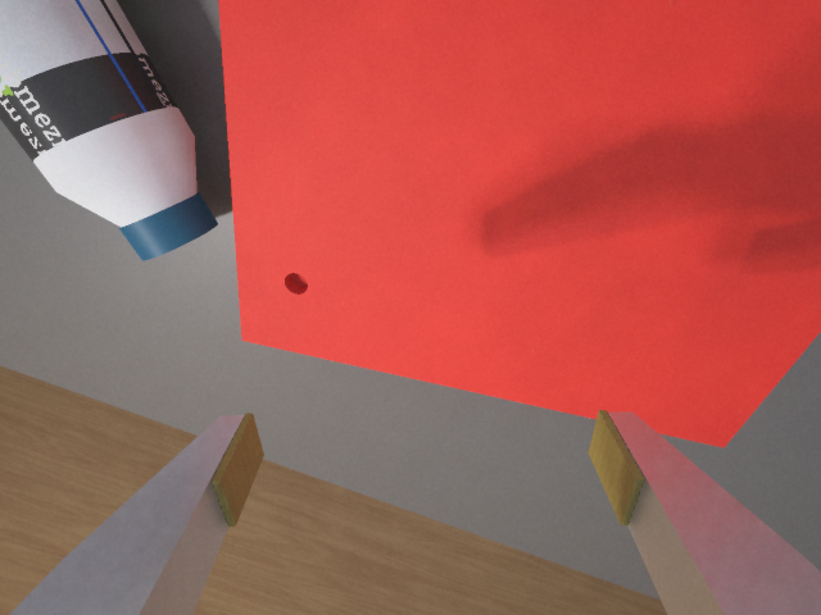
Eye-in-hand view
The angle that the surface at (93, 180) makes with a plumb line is 60°.
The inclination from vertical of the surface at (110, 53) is 16°.
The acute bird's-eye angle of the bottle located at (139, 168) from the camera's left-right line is 69°.
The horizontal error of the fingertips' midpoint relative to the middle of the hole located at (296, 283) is 2.3 inches.
